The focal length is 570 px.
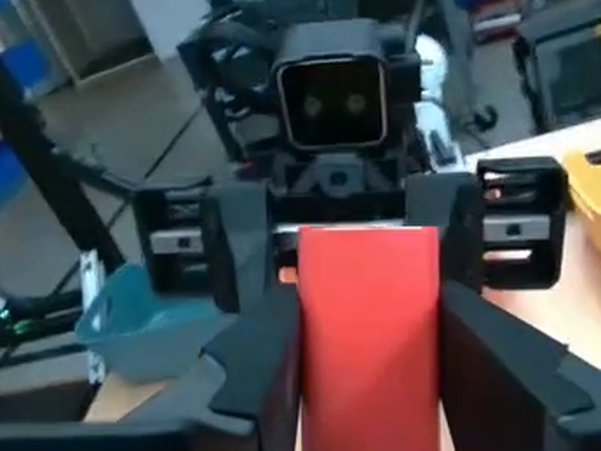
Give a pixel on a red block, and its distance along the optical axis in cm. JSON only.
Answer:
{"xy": [366, 347], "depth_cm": 9.2}

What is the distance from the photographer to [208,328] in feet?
1.769

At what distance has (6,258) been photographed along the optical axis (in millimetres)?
3517

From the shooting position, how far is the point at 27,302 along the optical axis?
0.824 meters

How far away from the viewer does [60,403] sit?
1885 millimetres

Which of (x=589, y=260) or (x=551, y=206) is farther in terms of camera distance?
(x=589, y=260)

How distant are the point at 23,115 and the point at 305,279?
0.592m

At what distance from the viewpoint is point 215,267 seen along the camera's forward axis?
0.762ft

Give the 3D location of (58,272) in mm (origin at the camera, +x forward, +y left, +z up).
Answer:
(3045, 1292, -250)

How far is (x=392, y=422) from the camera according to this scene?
0.302ft

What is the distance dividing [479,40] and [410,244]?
385.8 cm

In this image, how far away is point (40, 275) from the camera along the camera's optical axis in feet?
10.121

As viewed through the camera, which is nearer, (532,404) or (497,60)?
(532,404)

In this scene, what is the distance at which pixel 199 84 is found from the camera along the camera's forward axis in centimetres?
260.6

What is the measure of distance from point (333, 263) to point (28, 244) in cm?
389.6

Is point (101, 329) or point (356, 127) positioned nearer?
point (356, 127)

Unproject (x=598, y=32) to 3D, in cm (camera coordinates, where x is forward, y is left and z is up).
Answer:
(193.3, -105.0, 68.1)

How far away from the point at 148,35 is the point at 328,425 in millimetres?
5700
